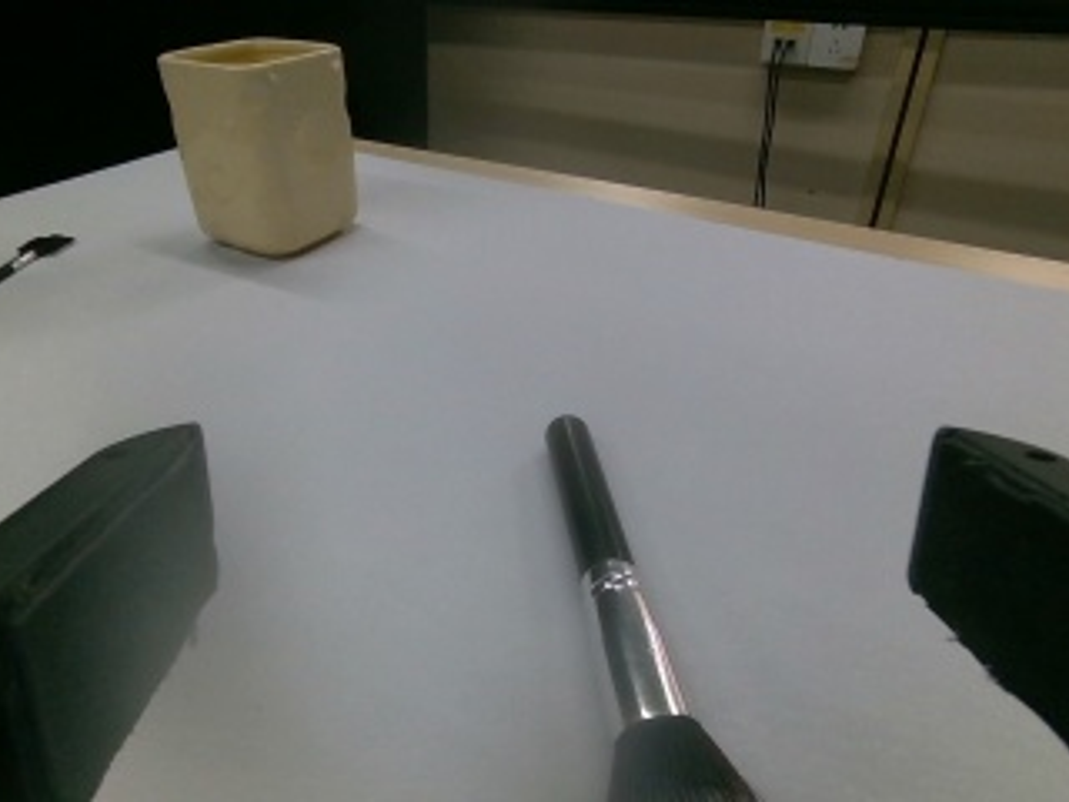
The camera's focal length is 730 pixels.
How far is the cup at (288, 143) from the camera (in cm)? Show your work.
Actual size: about 9.5 cm
Opposite edges: (183, 157), (349, 136)
Size in the image = sqrt((349 - 183)^2 + (157 - 136)^2) = 167 px
Depth = focal length * actual size / size in the image = 730 * 9.5 / 167 = 41.5 cm
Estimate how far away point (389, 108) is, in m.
1.318
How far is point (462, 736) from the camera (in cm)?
18.0
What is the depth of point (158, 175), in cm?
58.1
